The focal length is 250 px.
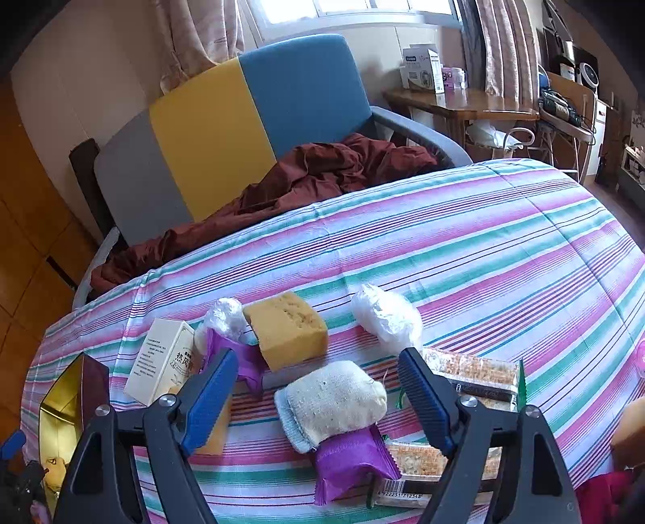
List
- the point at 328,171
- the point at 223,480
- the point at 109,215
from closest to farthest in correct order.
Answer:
the point at 223,480 → the point at 328,171 → the point at 109,215

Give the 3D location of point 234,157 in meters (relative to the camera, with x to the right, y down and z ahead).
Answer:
(-0.283, -0.425, 0.743)

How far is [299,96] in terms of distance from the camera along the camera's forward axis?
0.653 metres

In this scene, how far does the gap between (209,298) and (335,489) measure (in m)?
0.269

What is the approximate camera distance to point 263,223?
1.273 feet

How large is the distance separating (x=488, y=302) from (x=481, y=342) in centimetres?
4.7

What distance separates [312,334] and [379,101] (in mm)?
1193

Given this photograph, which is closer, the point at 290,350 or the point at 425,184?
the point at 290,350

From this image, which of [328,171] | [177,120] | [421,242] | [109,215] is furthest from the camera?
[109,215]

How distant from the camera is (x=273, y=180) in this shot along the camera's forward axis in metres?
0.485

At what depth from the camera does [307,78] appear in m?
0.619

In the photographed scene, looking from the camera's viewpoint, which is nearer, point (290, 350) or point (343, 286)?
point (290, 350)

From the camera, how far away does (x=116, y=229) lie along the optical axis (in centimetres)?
80.9

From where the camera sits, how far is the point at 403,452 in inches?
5.27

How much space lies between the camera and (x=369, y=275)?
26.7 cm

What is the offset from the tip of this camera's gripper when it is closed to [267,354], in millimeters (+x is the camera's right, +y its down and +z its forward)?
(-41, 22, 62)

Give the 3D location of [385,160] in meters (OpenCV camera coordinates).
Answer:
(0.154, -0.271, 0.493)

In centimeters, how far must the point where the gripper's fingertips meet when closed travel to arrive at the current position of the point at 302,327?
8.1

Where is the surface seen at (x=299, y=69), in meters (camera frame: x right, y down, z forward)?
(-0.058, -0.705, 0.598)

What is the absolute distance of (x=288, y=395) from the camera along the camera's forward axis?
16.7 cm

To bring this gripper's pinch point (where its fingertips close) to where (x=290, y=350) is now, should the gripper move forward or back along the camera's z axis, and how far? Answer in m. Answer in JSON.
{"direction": "forward", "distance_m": 0.070}

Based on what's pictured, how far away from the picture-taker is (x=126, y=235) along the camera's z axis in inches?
33.07

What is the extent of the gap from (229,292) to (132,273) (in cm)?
39.1

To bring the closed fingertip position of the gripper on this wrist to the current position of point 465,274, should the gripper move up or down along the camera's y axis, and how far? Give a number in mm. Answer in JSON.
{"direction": "up", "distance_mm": 44}

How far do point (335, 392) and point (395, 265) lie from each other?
6.41 inches

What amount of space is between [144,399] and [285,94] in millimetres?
867

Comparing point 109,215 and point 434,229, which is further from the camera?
point 109,215
